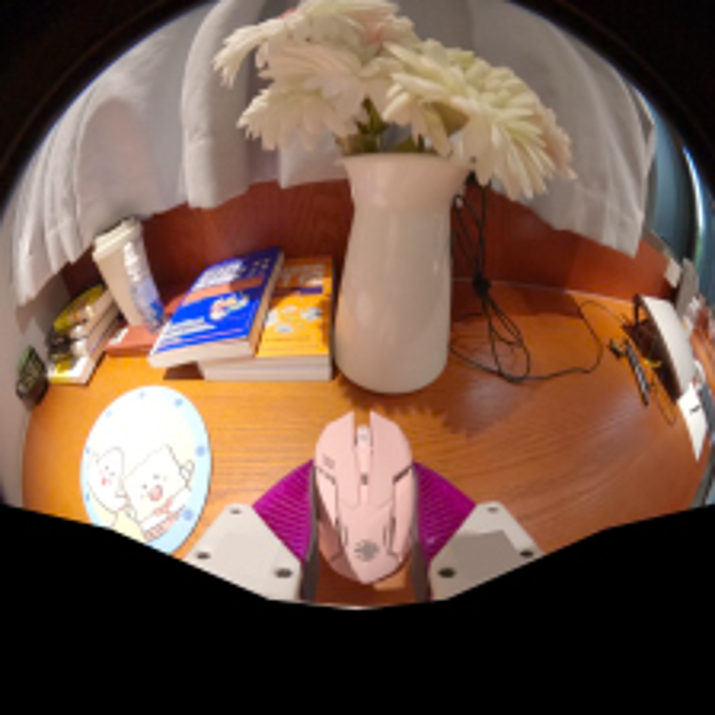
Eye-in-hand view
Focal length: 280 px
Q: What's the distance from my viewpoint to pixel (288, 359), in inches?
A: Somewhere near 10.8 in.
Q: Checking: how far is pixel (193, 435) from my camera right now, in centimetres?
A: I'd say 23.9 cm.
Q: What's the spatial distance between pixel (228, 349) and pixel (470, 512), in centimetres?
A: About 25.1 cm apart.
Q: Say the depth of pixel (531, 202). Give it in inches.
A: The camera is 10.0 in from pixel (531, 202).
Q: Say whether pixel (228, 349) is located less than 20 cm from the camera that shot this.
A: Nope
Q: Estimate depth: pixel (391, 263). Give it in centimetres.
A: Roughly 20.4 cm.
